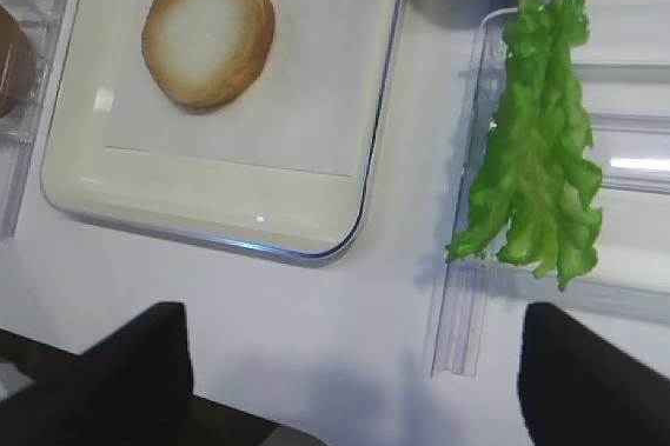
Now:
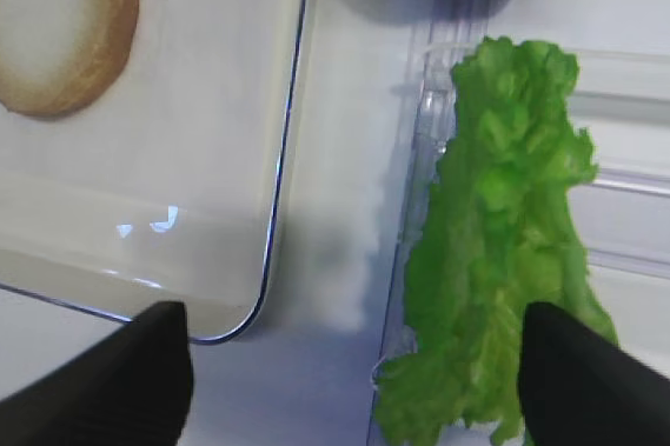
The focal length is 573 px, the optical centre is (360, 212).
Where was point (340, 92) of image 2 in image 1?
[420, 79]
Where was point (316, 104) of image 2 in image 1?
[402, 88]
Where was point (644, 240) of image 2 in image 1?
[654, 167]
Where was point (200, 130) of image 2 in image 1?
[314, 112]
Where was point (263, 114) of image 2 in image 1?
[362, 98]
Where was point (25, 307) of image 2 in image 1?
[168, 257]
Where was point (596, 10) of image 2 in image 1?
[609, 8]
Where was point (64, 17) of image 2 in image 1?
[223, 36]
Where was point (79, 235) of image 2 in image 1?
[216, 197]
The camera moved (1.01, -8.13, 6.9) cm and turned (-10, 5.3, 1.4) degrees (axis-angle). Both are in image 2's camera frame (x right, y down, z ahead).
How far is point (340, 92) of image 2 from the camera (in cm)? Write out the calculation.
Match in image 1: (420, 79)
Lens distortion: small
With the camera's turn undone = (420, 79) rotated by (10, -5.3, -1.4) degrees = (364, -32)
Shift in y = -32 − 92 = -124 px
Pixels from centre = -32 − 212 = -244 px
Depth = (focal length × move down − pixels from centre × move ahead) / shift = (573 × (-8.13) − (-244) × 6.9) / (-124) = (-4658.49 − (-1683.6)) / (-124) = -2974.89 / (-124) = 24.0 cm
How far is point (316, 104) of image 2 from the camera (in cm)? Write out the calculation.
Match in image 1: (402, 88)
Lens distortion: small
With the camera's turn undone = (402, 88) rotated by (10, -5.3, -1.4) degrees = (345, -22)
Shift in y = -22 − 104 = -126 px
Pixels from centre = -22 − 212 = -234 px
Depth = (focal length × move down − pixels from centre × move ahead) / shift = (573 × (-8.13) − (-234) × 6.9) / (-126) = (-4658.49 − (-1614.6)) / (-126) = -3043.89 / (-126) = 24.2 cm
